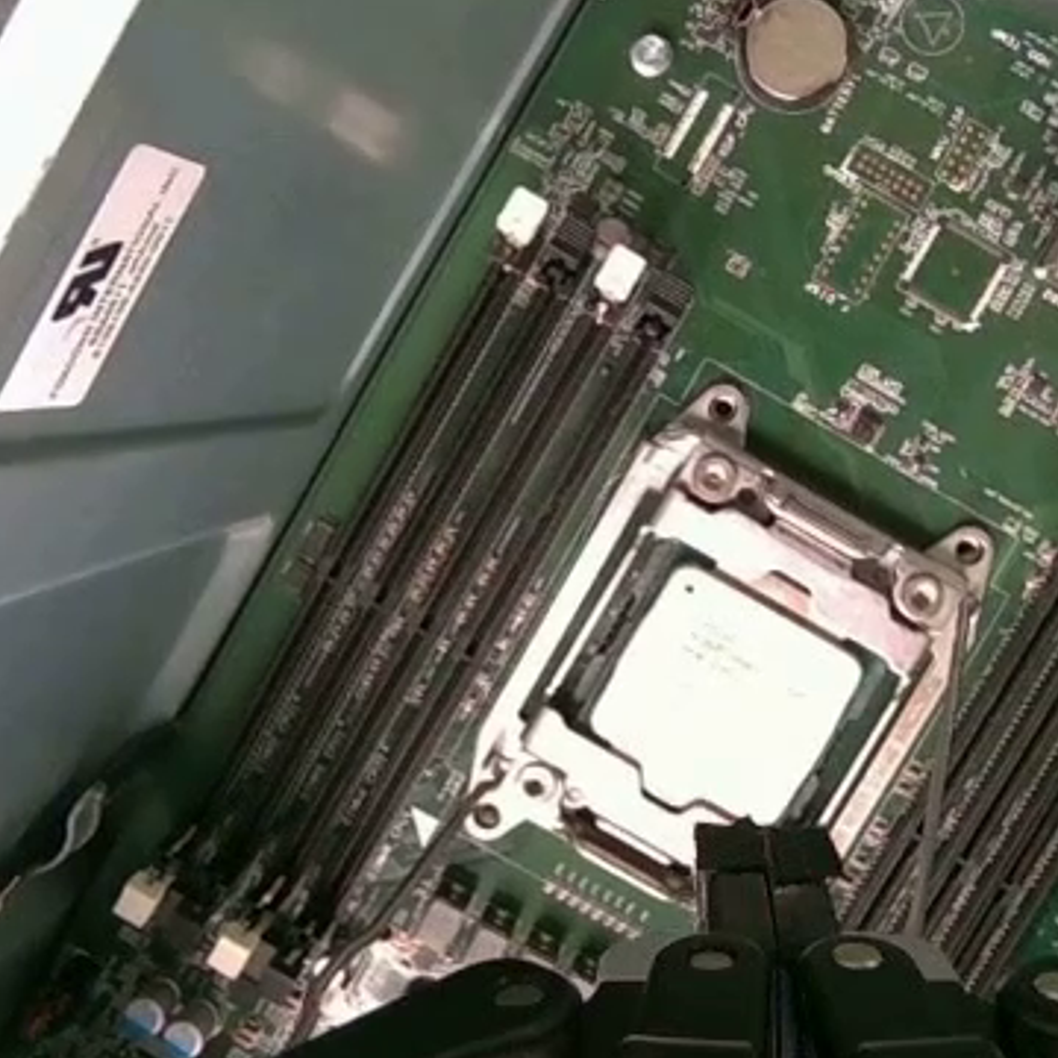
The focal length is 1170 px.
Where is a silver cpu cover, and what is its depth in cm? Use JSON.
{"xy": [736, 656], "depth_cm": 22.2}
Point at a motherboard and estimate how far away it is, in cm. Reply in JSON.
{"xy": [874, 442], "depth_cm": 22.9}
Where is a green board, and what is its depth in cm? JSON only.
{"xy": [859, 242], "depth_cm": 22.7}
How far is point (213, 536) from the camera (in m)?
0.207
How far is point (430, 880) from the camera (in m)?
0.232
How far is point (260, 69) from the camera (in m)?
0.126
